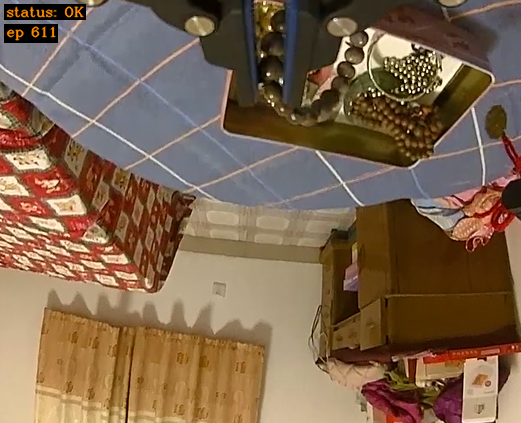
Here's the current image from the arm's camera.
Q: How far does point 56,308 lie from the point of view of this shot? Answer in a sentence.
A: It's roughly 2.15 meters from the lens.
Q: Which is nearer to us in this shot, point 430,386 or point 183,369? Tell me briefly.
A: Point 430,386.
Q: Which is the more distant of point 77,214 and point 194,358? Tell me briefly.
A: Farther: point 194,358
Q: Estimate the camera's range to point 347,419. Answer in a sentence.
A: Its depth is about 1.97 meters.
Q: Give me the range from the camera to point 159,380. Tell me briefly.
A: Depth: 1.97 meters.
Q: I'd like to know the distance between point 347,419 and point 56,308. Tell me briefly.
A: Roughly 2.08 meters in a straight line.
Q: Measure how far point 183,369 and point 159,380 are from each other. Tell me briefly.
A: Straight line: 0.16 meters.
